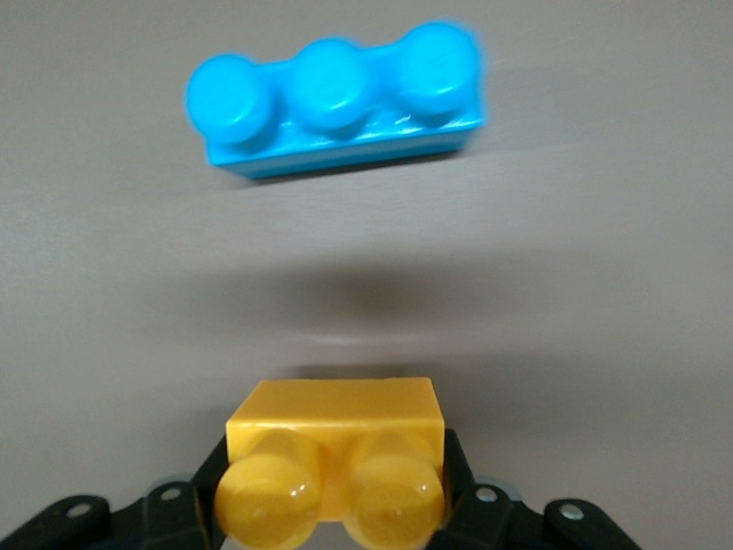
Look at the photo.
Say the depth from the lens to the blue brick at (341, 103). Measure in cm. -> It's 13.3 centimetres away.
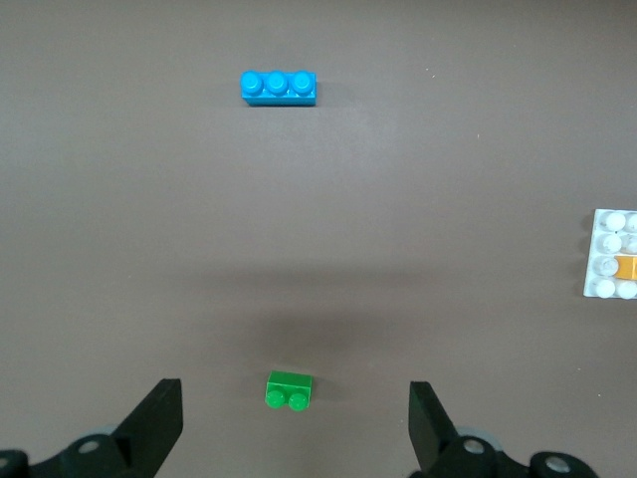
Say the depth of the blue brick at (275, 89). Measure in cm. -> It's 47.7 centimetres away.
